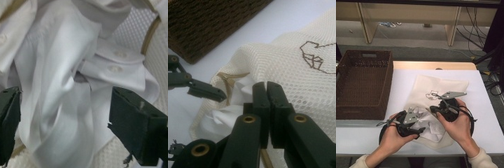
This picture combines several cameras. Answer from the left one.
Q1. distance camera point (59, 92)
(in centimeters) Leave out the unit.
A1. 9.0

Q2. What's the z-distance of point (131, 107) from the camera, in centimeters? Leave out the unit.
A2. 8.2

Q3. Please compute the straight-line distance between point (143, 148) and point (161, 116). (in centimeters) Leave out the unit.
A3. 1.5

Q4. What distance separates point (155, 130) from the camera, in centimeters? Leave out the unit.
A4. 7.4

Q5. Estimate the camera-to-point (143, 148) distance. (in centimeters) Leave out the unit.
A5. 7.6

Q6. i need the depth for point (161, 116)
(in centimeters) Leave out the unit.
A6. 7.4

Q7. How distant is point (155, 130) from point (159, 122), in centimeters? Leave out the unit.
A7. 0.3

